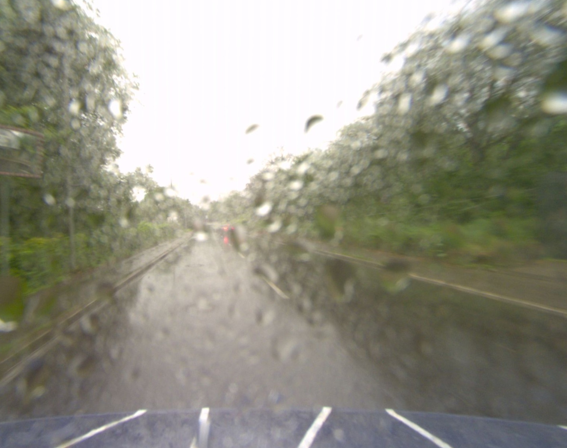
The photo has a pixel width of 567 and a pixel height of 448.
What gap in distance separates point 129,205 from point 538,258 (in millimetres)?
20756

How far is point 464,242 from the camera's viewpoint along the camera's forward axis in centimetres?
1179

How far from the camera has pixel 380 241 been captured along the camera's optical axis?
53.8ft

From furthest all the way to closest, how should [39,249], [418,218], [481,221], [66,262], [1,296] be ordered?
[418,218], [481,221], [66,262], [39,249], [1,296]

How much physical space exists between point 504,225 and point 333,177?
11.6m

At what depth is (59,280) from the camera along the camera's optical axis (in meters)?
8.55

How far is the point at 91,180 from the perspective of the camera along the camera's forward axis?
31.1ft

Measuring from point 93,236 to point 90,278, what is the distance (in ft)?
8.60

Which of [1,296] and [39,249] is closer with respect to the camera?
[1,296]

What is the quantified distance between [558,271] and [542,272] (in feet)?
0.98

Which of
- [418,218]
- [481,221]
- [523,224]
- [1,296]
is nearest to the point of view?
[1,296]

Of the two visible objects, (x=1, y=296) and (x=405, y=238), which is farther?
(x=405, y=238)

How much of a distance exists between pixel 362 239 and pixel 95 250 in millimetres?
11720

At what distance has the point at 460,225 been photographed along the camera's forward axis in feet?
48.3

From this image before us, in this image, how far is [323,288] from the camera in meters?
9.58

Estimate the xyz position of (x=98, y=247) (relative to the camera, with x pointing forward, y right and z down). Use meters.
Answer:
(11.71, -6.62, 0.85)

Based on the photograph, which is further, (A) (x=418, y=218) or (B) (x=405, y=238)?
(A) (x=418, y=218)

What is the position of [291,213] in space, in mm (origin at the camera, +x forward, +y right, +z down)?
(44828, 383, -1208)

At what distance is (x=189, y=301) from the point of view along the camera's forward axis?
735 cm

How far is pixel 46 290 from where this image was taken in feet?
23.6

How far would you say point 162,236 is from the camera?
93.7 feet

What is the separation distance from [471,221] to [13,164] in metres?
14.5

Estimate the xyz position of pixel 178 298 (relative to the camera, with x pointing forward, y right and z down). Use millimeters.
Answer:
(7696, -2390, 1655)
